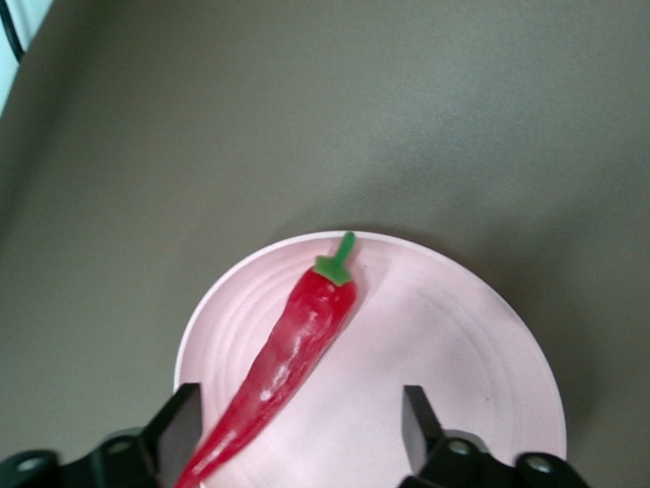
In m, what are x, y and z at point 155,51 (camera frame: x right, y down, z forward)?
(-0.100, -0.114, 0.227)

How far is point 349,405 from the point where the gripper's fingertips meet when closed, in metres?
0.064

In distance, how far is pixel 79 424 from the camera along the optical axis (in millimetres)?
281

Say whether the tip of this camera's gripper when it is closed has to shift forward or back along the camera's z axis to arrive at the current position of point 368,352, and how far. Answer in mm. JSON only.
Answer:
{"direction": "forward", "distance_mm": 48}

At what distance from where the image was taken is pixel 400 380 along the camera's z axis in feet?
0.688

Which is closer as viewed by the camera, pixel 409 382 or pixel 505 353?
pixel 505 353

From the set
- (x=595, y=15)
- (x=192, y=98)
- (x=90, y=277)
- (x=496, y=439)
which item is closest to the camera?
(x=595, y=15)

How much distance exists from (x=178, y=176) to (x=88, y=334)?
13.1cm

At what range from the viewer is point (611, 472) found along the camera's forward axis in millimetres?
194

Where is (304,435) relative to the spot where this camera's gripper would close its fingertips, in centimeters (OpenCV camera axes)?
(-0.4, 4.7, 6.4)

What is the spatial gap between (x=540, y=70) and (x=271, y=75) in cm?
13.3

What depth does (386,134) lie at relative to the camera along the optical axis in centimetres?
20.0

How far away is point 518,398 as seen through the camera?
18.6 cm

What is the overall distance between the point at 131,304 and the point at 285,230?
0.119m

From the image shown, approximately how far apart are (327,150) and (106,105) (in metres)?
0.144

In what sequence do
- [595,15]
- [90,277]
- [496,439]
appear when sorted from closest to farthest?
[595,15], [496,439], [90,277]

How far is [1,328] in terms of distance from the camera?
11.35 inches

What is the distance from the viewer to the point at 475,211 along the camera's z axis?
19.4 centimetres

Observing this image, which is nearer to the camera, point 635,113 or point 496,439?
point 635,113

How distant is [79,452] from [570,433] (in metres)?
0.321

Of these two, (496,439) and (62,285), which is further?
(62,285)

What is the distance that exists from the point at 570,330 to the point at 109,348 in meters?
0.278

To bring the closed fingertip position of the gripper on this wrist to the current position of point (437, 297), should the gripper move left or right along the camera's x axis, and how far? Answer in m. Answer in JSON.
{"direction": "right", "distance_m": 0.064}

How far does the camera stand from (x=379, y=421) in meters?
0.216

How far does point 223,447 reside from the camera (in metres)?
0.199

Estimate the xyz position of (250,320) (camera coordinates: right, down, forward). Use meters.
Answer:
(-0.044, 0.041, 0.223)

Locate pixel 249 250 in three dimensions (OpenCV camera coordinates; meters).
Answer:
(-0.046, 0.001, 0.228)
